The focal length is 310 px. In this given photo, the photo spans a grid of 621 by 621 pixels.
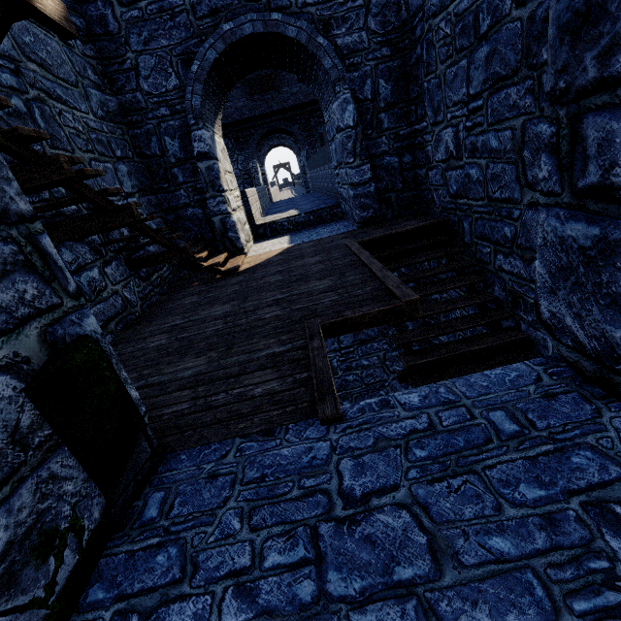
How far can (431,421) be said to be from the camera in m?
1.84

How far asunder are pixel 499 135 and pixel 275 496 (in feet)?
17.1

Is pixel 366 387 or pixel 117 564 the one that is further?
pixel 366 387

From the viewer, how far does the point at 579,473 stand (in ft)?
4.54

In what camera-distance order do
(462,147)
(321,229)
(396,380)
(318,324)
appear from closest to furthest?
(318,324)
(462,147)
(321,229)
(396,380)

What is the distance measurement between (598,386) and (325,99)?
800cm

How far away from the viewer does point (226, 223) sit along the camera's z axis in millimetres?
7113

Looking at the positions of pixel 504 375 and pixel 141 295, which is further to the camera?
pixel 141 295

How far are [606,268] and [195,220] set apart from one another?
734 cm

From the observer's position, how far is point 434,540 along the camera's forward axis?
4.20 feet

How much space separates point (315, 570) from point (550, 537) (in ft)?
3.06

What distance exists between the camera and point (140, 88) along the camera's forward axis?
624 centimetres

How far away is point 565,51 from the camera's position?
1473 mm

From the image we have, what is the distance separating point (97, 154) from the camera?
5.22 m

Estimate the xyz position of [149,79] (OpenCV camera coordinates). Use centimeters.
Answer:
(-320, -461, 619)

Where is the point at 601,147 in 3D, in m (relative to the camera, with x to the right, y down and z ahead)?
(1.33, -0.74, 1.42)

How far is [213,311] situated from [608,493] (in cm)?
421

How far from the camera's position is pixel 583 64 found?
1.40 meters

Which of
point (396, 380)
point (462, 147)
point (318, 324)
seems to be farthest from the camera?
point (396, 380)

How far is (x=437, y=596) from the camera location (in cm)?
112

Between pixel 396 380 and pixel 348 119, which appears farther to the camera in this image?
pixel 396 380

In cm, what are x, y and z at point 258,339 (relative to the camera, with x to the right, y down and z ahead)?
(-56, 31, 334)

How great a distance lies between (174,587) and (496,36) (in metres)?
6.13
